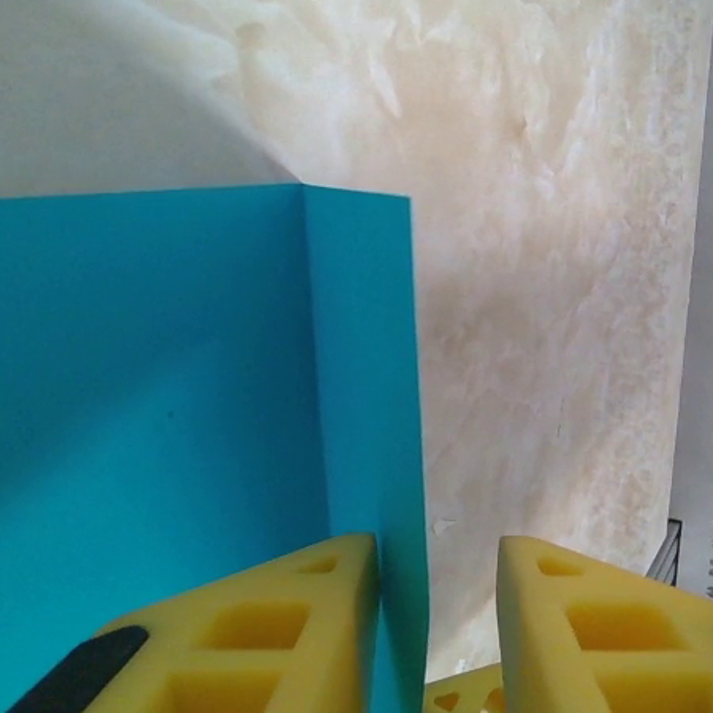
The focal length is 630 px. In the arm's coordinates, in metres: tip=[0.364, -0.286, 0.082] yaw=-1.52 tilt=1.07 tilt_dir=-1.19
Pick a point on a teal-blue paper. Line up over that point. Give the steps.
Teal-blue paper: pixel (178, 381)
Going straight down, the gripper lands at: (165, 479)
Error right in the picture ≈ 0.004 m
Error up in the picture ≈ 0.020 m
Picture right, in the arm's axes = (cos(yaw), sin(yaw)) = (cos(-1.52), sin(-1.52)) = (0.051, -0.999)
Picture up, in the arm's axes = (-sin(yaw), cos(yaw)) = (0.999, 0.051)
Move = error right × picture right + error up × picture up = 0.004 × (0.051, -0.999) + 0.020 × (0.999, 0.051) = (0.020, -0.003) m
New position = tip + move = (0.364, -0.286) + (0.020, -0.003) = (0.384, -0.289) m
Length of the move = √(0.020² + (-0.003)²) = 0.02022 m
Lined up before moving (within 0.02 m)? 0.02022 ≥ 0.02, so no
